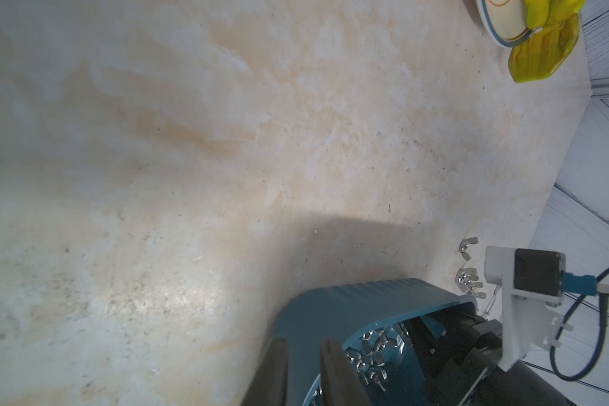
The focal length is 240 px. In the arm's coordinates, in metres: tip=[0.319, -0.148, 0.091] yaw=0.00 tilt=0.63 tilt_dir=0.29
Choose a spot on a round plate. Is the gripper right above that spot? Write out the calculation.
Round plate: at (500, 2)
Where the gripper would land: (227, 257)
Error right in the image ≈ 0.281 m
Error up in the image ≈ 0.184 m
Image right, in the arm's axes = (cos(yaw), sin(yaw)) = (cos(0.00), sin(0.00)) = (1.000, 0.000)
Image up, in the arm's axes = (-sin(yaw), cos(yaw)) = (0.000, 1.000)
Move = error right × image right + error up × image up = 0.281 × (1.000, 0.000) + 0.184 × (0.000, 1.000) = (0.281, 0.184) m
New position = tip + move = (0.319, -0.148) + (0.281, 0.184) = (0.600, 0.036) m
Length of the move = √(0.281² + 0.184²) = 0.336 m
Lined up (within 0.02 m)? 0.336 ≥ 0.02, so no
